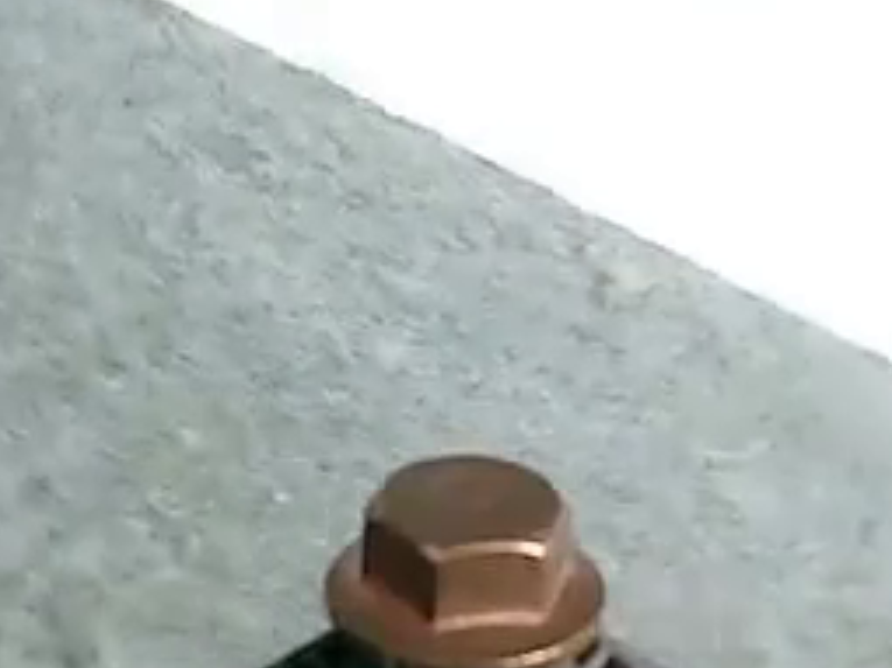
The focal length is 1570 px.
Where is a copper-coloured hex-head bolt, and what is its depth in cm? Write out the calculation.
Position in the image: (466, 582)
Endpoints: (369, 510), (590, 638)
Apparent span = √((590 − 369)² + (638 − 510)²) = 255 px
Actual span ≈ 1.9 cm
Distance = focal length × actual span / apparent span = 1570 × 1.9 / 255 = 11.7 cm
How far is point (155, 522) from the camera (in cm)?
30.5
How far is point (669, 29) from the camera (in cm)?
45.7
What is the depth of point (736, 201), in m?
0.49
